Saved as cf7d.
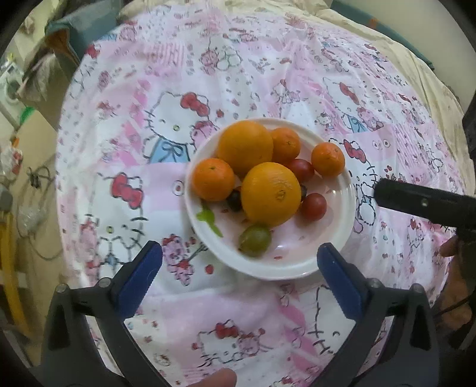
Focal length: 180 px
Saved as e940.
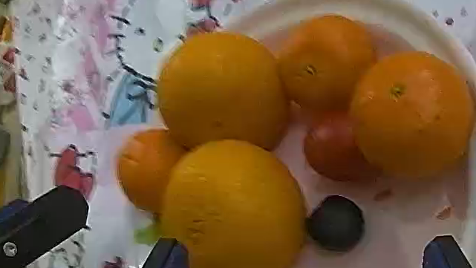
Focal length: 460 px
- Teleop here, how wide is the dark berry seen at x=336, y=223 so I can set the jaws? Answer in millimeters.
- Close to 24 mm.
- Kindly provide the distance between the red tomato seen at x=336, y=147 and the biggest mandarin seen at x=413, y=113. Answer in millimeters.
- It comes to 48 mm.
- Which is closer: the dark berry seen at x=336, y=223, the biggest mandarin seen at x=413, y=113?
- Pretty sure it's the biggest mandarin.
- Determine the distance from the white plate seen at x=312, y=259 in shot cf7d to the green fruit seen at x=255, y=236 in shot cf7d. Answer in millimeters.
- 66 mm
